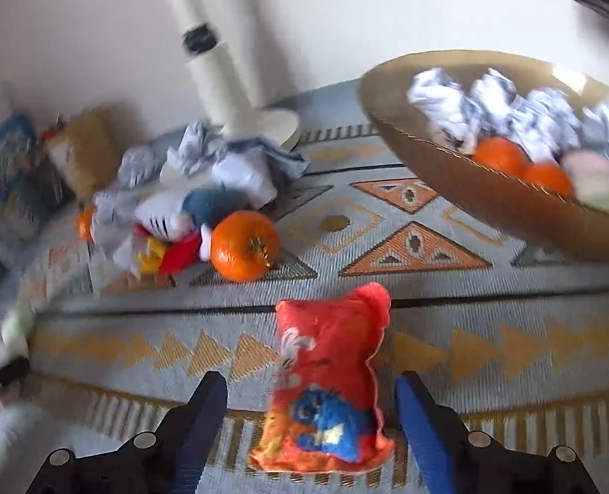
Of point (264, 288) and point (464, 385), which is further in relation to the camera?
point (264, 288)

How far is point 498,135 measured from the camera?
0.180 m

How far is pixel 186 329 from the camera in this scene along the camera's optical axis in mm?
169

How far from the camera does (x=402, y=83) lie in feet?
0.703

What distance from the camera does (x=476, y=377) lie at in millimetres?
109

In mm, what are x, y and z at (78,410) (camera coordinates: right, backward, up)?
(-148, -144, -98)

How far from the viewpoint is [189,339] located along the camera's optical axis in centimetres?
16.3

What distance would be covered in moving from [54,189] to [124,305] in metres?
0.389

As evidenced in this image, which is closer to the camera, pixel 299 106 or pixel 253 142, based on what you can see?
pixel 253 142

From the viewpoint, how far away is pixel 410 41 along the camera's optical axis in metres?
0.290

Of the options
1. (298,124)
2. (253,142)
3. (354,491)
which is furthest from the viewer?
(298,124)

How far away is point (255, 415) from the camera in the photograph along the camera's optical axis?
0.123 m

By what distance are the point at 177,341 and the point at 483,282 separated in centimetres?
16.9

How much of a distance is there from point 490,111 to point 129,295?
0.295m

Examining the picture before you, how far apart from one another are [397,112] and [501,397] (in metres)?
0.185

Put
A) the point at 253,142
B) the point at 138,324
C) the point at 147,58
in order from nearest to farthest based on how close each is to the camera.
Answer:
the point at 138,324, the point at 253,142, the point at 147,58

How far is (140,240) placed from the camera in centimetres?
20.6

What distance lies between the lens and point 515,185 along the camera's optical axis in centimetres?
9.8

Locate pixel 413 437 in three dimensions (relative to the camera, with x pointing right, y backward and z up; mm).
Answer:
(36, -84, -60)

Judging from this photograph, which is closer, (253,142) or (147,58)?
(253,142)

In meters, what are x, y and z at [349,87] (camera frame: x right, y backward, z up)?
(0.051, -0.339, 0.192)

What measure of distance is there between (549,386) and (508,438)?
3.1 cm

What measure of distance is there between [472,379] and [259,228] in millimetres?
126
